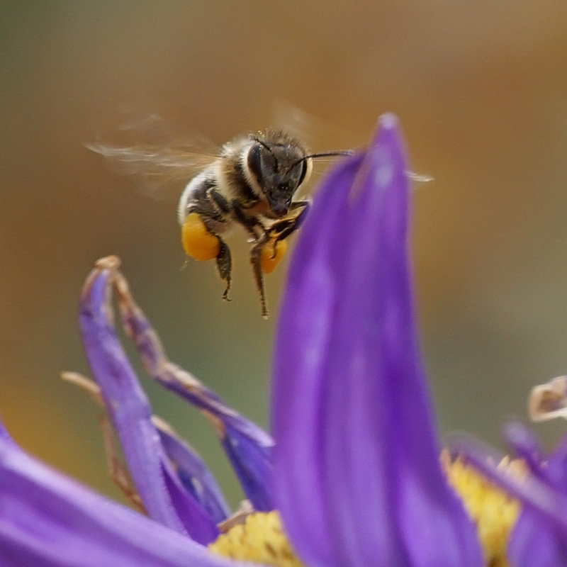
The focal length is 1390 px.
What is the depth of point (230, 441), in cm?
6.8
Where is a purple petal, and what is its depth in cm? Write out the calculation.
Position in the image: (135, 412)
Endpoints: (86, 283), (200, 542)
Apparent size = √((200 − 86)² + (542 − 283)²) = 283 px
True size ≈ 1.3 cm
Distance = focal length × true size ÷ apparent size = 1390 × 1.3 ÷ 283 = 6.4 cm
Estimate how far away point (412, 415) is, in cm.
4.6
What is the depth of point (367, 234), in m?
0.045
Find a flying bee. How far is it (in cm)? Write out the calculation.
Position in the image: (238, 198)
Endpoints: (89, 147), (306, 210)
Apparent size = √((306 − 89)² + (210 − 147)²) = 226 px
True size ≈ 1.2 cm
Distance = focal length × true size ÷ apparent size = 1390 × 1.2 ÷ 226 = 7.4 cm
